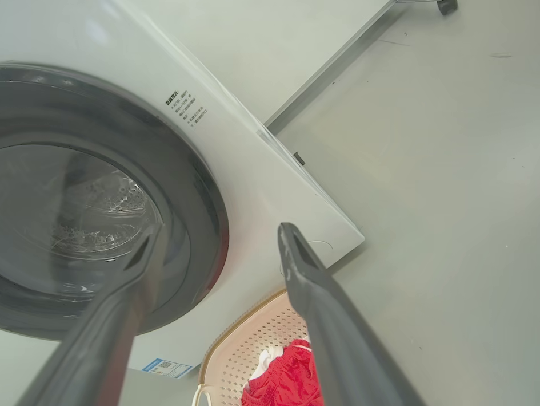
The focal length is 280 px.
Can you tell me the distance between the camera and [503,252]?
1.473 ft

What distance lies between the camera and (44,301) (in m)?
0.454

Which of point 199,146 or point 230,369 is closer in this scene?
point 199,146

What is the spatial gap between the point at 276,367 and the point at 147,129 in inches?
17.44

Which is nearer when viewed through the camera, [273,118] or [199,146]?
[199,146]

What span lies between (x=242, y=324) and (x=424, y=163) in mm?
495

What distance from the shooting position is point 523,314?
389 millimetres

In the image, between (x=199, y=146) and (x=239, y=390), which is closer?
(x=199, y=146)

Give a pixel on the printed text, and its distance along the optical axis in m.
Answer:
(186, 107), 0.359 m

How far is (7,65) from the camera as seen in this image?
26.4 centimetres

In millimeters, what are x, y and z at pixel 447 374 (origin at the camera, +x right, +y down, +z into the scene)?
(247, 239, 401)

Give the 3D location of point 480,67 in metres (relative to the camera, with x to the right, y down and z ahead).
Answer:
(0.454, -0.292, 0.678)

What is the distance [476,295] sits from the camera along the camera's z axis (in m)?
0.438

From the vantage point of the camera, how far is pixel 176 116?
360 millimetres

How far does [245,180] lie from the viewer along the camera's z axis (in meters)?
0.439

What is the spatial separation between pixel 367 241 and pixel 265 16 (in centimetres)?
72.1

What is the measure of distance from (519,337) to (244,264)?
1.317ft

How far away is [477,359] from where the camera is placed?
1.278 feet
